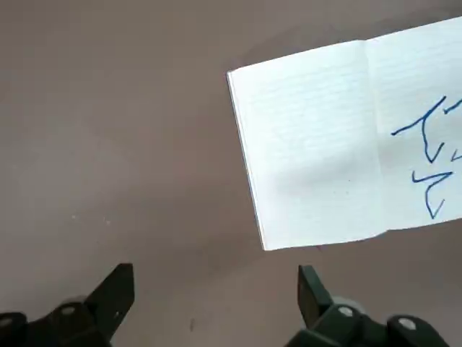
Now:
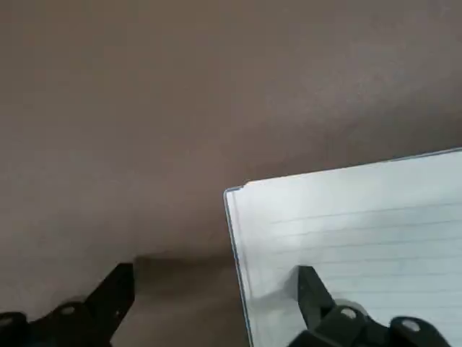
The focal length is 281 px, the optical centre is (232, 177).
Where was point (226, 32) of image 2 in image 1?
out of view
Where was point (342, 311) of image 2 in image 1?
on the gripper
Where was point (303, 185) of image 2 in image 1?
[264, 67]
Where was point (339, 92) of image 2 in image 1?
[282, 18]
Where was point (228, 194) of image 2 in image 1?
[229, 75]
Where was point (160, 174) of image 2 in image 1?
[195, 66]
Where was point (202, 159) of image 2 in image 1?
[215, 57]
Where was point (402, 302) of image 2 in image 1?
[311, 122]
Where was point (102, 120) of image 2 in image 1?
[164, 39]
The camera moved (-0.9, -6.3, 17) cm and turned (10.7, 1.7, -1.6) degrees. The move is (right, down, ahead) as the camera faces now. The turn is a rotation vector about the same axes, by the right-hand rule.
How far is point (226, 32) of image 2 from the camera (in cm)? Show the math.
Match in image 1: out of view, so can't triangulate
Depth by eye ~ 14.7 cm
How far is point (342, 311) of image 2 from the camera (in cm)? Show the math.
Match in image 1: it moves with the camera, so can't triangulate
Depth by eye ~ 9.5 cm
